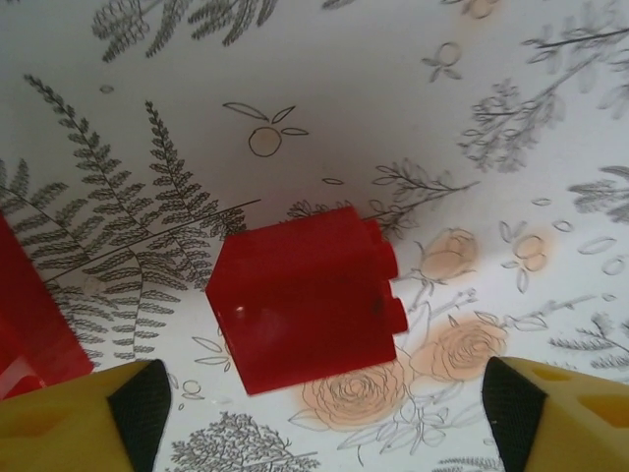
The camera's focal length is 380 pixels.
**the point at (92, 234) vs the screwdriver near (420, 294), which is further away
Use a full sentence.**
I can't see the screwdriver here.

**quick q: the floral table near (324, 88) under 1.9 inches from the cam? True or false?**
false

**Where in the image do you see a red brick, and how far from the camera (in inches)?**
(299, 300), 3.3 inches

